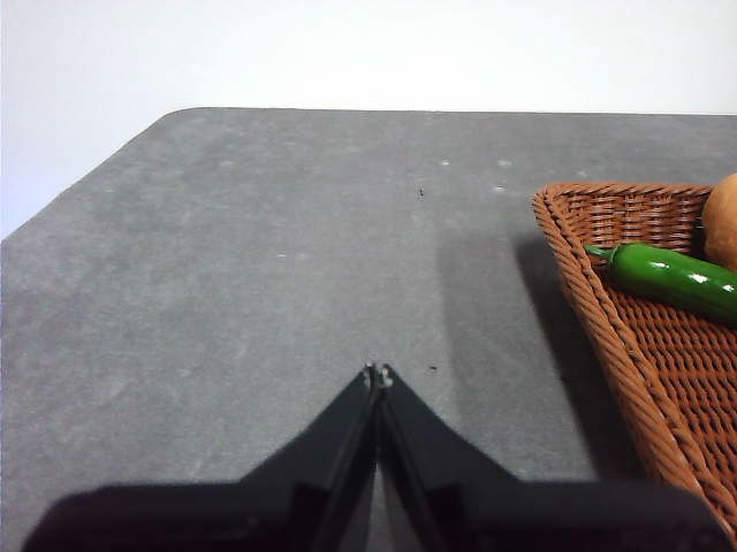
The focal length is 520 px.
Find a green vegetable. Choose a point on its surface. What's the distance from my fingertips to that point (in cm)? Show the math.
Where the fingertips would meet: pixel (381, 402), depth ≈ 12.3 cm
Green vegetable: pixel (661, 275), depth ≈ 31.6 cm
Ahead = object depth − fingertip depth = 31.6 − 12.3 = 19.3 cm
Right of the fingertips ≈ 17.0 cm
Down from the fingertips ≈ -3.0 cm
Total distance = √(ahead² + right² + down²) = √(19.3² + 17.0² + (-3.0)²) = 25.9 cm
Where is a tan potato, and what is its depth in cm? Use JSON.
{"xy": [720, 209], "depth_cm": 33.5}
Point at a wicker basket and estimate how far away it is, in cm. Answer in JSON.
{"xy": [669, 361], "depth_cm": 28.8}
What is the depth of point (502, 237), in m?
0.43
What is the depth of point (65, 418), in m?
0.27
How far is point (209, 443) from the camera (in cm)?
25.4
